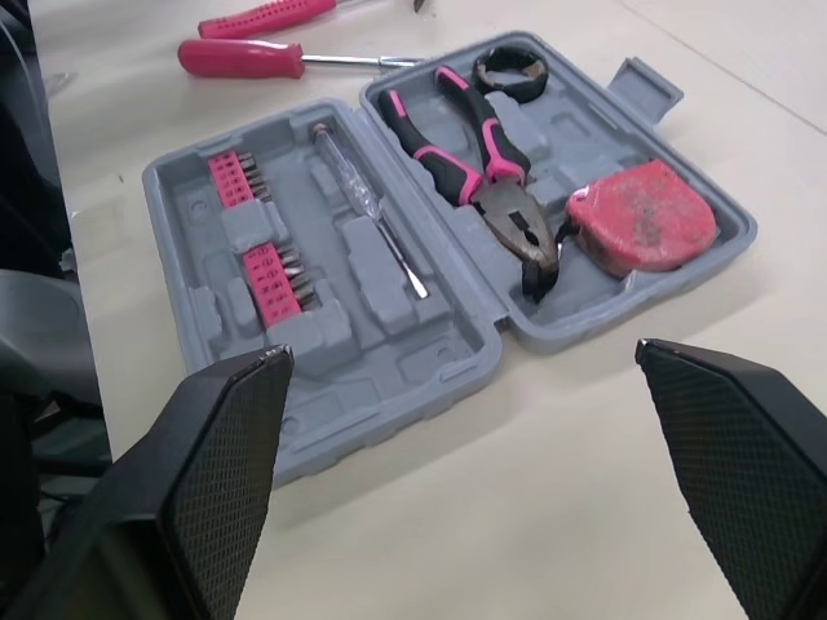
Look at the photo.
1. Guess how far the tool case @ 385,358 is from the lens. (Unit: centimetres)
Roughly 21.5 cm from the viewpoint.
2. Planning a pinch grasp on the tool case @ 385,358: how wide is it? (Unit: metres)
roughly 0.263 m
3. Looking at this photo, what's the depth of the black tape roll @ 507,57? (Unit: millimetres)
About 318 mm from the camera.
